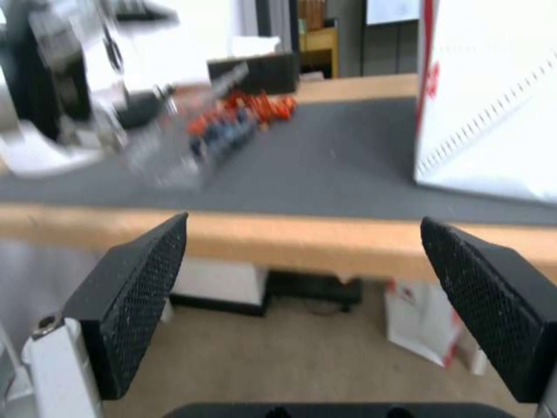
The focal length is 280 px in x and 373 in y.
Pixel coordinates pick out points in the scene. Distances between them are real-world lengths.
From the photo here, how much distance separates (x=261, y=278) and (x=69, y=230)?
0.984 metres

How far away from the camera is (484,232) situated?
0.229 meters

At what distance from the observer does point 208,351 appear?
3.863ft

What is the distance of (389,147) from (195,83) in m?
0.699

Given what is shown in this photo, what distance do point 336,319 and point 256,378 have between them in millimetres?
388

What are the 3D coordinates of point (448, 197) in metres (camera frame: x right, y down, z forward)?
(0.165, -0.010, 0.272)

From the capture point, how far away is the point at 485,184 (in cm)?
26.1

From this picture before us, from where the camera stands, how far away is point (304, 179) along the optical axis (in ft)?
1.107

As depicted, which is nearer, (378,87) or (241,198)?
(241,198)

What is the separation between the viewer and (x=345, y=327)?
1182 millimetres

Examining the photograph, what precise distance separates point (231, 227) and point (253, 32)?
0.936m

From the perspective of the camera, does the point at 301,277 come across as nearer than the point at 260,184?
No

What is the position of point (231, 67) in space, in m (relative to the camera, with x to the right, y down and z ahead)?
(-0.122, -0.277, 0.721)

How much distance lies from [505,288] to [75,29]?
0.283m

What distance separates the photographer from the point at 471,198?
0.265 metres

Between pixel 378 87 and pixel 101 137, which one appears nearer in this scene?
pixel 101 137

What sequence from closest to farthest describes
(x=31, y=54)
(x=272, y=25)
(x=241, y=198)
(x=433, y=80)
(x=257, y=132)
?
(x=31, y=54) < (x=433, y=80) < (x=241, y=198) < (x=257, y=132) < (x=272, y=25)

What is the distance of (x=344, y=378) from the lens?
3.353ft

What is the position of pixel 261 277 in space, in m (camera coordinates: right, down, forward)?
(-0.080, 0.223, 1.269)

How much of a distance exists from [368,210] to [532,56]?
0.155m

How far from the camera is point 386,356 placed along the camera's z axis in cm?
106.8

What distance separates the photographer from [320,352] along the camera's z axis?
3.643 ft

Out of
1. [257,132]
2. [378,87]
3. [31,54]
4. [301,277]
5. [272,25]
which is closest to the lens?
[31,54]
